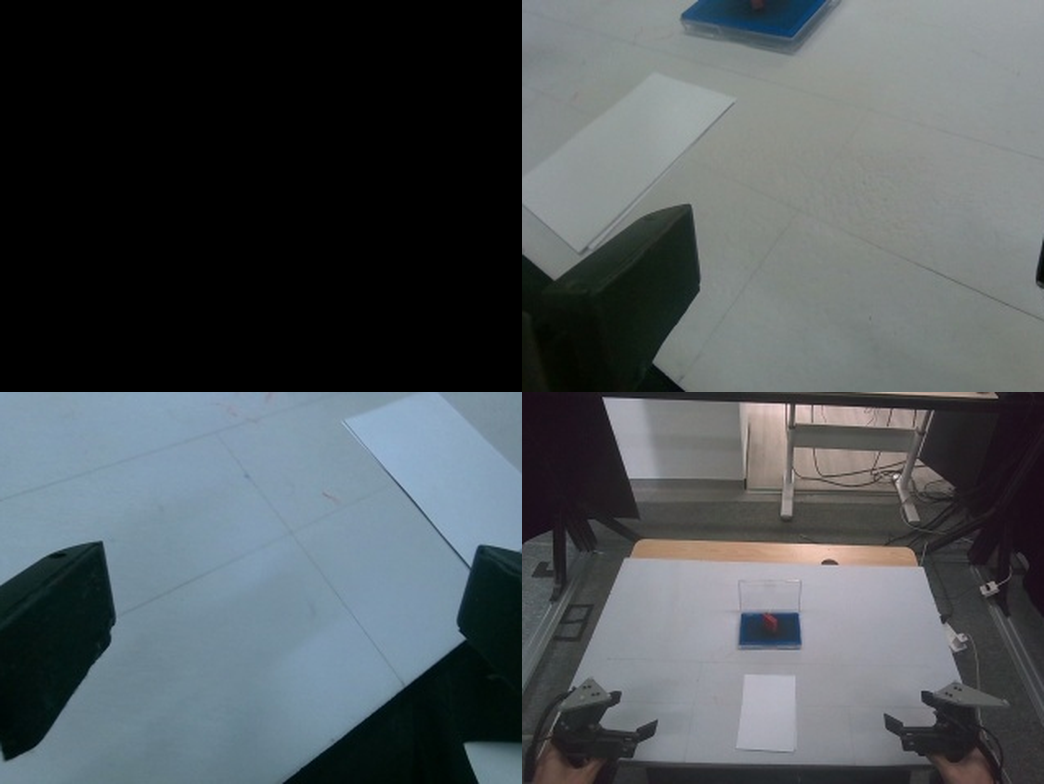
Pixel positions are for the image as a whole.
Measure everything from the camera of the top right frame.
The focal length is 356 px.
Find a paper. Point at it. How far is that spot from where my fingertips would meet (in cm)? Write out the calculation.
Where the fingertips would meet: at (862, 215), depth ≈ 11.2 cm
Paper: at (624, 160), depth ≈ 26.6 cm
Forward = object depth − fingertip depth = 26.6 − 11.2 = 15.4 cm
Right of the fingertips ≈ -16.7 cm
Down from the fingertips ≈ -3.3 cm
Total distance = √(forward² + right² + down²) = √(15.4² + (-16.7)² + (-3.3)²) = 23.0 cm
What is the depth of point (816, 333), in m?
0.174
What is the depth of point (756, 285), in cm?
19.3
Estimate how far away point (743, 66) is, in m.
0.309
